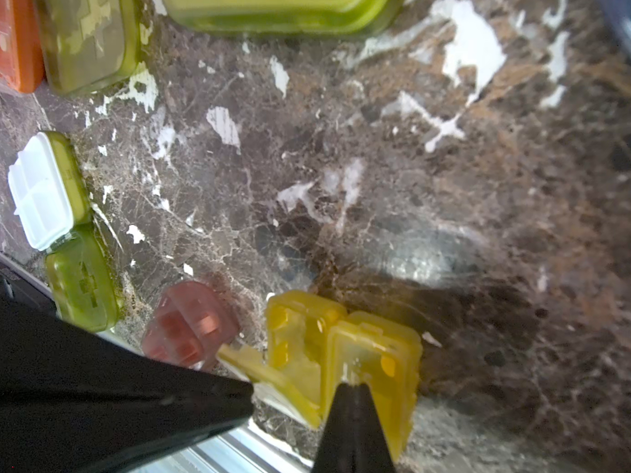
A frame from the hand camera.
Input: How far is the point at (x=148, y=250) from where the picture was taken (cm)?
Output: Roughly 21 cm.
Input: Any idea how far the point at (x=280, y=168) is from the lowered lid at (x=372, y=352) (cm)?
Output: roughly 8 cm
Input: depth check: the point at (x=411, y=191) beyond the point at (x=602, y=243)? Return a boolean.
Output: true
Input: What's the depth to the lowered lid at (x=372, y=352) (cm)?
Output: I'd estimate 9 cm.
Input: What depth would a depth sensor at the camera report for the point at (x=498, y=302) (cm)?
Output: The depth is 9 cm.
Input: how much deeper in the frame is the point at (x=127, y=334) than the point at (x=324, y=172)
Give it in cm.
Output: About 14 cm.
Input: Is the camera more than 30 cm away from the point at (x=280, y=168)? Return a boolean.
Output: false
